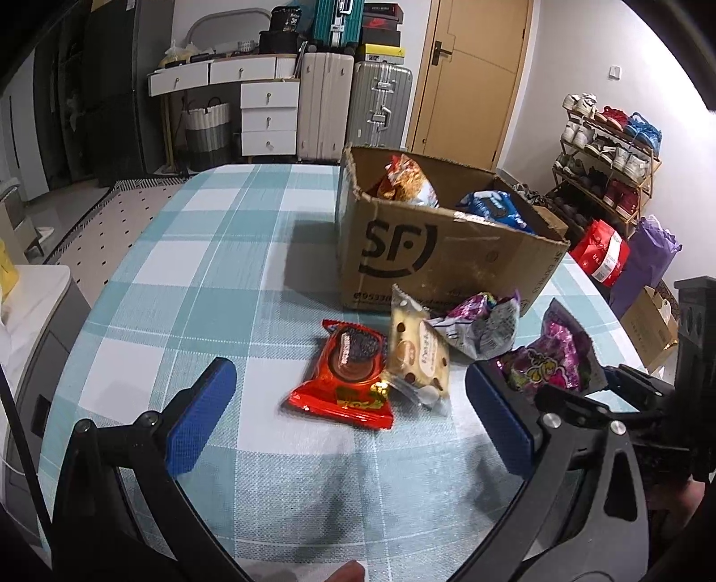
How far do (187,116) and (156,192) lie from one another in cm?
58.4

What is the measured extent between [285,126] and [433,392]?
1.95m

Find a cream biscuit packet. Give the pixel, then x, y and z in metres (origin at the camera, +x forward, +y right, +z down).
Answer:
[418,354], at (0.211, 0.054, 0.058)

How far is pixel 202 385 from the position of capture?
8.0 cm

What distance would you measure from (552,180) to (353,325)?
247.9cm

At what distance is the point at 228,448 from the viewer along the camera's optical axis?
173 millimetres

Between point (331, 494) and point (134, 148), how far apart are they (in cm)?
227.5

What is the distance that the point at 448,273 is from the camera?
0.26 metres

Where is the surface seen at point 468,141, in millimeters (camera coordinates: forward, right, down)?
(2208, 1117, -1344)

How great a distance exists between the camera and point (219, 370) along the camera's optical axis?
3.63 inches

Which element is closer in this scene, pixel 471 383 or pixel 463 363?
pixel 471 383

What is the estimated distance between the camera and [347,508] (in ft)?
0.50

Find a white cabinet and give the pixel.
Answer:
(31, 314)

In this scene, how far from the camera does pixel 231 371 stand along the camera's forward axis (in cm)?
10.1

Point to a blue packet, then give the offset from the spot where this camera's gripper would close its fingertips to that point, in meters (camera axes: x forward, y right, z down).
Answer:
(492, 207), offset (0.156, 0.168, -0.124)

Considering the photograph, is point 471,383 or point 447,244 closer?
point 471,383

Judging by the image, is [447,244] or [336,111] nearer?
[447,244]

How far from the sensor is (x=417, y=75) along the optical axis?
1.78m

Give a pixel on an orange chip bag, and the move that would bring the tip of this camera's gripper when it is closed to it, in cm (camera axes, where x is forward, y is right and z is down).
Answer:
(404, 181), offset (13.7, 5.6, -13.8)

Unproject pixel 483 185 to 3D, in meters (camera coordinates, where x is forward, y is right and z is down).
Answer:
(0.372, 0.205, -0.150)

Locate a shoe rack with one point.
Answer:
[607, 147]

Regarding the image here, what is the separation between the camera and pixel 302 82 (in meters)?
1.45

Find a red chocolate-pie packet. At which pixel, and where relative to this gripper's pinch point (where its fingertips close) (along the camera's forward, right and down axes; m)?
(351, 374), offset (0.075, 0.001, 0.037)
